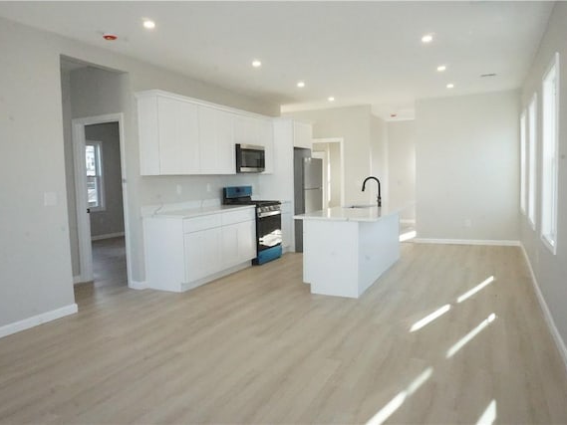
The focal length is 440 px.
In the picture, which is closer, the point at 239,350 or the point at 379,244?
the point at 239,350

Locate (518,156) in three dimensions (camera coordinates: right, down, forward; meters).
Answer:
(3.91, -0.93, 7.36)

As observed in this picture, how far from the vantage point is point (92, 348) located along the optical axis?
332 centimetres

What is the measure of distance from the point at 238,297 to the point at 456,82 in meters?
4.52

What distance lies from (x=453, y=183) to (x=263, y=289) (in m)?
4.53

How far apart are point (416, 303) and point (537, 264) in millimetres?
1470

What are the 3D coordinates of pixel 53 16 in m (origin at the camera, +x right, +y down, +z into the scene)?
(-1.89, -1.61, 3.58)

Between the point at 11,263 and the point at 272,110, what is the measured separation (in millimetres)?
5184

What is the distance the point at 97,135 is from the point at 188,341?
709cm

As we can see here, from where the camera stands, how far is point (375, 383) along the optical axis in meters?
2.68

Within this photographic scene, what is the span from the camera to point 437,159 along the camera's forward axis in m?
7.89

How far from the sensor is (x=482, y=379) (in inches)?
106

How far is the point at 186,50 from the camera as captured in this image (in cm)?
454

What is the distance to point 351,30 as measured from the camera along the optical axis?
4.02 m

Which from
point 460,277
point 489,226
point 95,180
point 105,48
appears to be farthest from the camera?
point 95,180

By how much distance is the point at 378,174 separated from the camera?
1011cm

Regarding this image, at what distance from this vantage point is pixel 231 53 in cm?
468

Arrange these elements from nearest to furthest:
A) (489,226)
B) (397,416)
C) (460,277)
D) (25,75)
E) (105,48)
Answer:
(397,416), (25,75), (105,48), (460,277), (489,226)

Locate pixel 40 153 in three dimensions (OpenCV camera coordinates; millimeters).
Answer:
(-2180, -527, 3909)

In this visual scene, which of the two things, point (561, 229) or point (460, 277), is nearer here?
point (561, 229)

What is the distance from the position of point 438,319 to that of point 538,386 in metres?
1.22

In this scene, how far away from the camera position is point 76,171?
17.8 feet

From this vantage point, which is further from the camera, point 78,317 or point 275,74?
point 275,74
